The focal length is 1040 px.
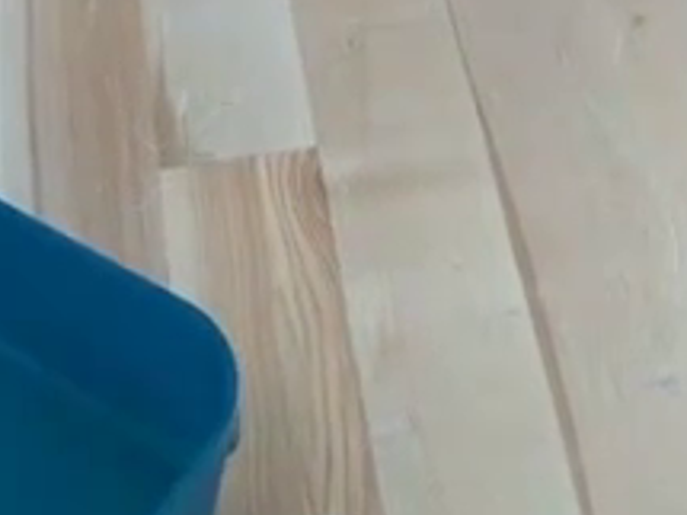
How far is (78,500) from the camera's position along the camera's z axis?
9.24 inches

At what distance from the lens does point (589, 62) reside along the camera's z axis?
306 millimetres

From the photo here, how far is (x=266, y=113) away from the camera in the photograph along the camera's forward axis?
11.64 inches

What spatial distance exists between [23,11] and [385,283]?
0.142 meters

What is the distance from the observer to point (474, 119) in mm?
295

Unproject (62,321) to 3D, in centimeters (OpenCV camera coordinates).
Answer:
(-6.2, 1.4, 22.2)

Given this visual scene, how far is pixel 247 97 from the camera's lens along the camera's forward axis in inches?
11.75

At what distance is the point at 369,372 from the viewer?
0.256 m

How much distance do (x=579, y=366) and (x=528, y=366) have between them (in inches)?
0.47

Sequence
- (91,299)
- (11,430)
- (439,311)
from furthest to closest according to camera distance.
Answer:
(439,311), (11,430), (91,299)

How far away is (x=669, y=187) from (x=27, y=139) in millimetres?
172

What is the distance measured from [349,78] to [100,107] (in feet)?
0.232

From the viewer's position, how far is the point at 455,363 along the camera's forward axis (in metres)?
0.257

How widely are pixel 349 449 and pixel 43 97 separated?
137mm

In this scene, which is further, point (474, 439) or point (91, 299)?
point (474, 439)

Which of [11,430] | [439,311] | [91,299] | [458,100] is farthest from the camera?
[458,100]

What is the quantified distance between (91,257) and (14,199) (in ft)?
0.324

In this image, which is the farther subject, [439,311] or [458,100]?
[458,100]

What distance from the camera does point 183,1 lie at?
1.039 ft

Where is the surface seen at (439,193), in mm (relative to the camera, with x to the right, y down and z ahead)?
(24, -16, 283)

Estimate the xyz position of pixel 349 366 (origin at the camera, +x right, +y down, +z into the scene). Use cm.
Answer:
(0.1, 2.7, 25.6)

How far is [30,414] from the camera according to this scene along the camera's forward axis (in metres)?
0.246
